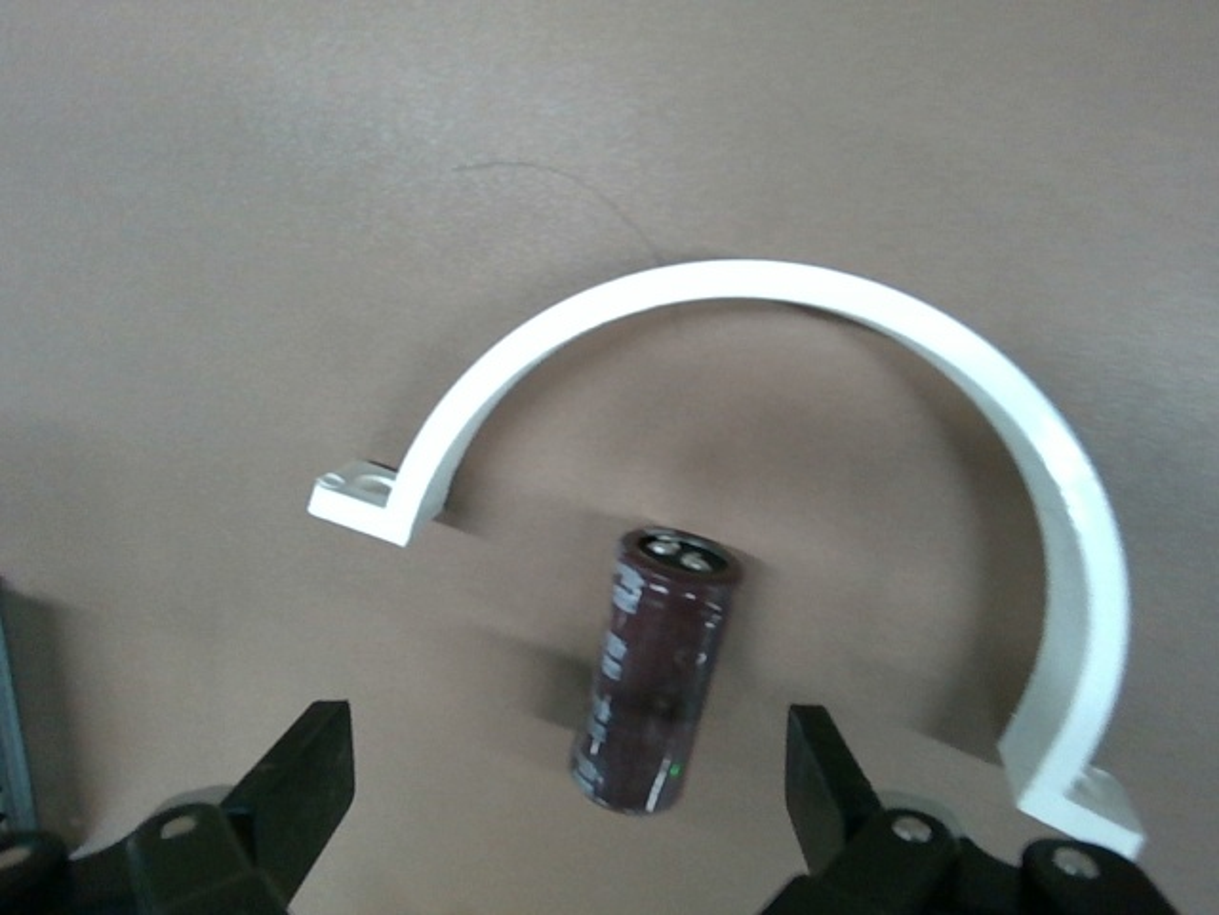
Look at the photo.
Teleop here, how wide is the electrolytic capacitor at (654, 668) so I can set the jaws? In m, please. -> 0.026 m, roughly.
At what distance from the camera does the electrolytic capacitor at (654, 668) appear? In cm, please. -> 16.6 cm from the camera.
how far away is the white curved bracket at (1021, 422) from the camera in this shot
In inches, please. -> About 5.6 in from the camera.
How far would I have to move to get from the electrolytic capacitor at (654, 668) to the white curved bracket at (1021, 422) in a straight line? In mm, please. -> My estimate is 91 mm.
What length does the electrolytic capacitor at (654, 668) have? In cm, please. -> My estimate is 6.7 cm.
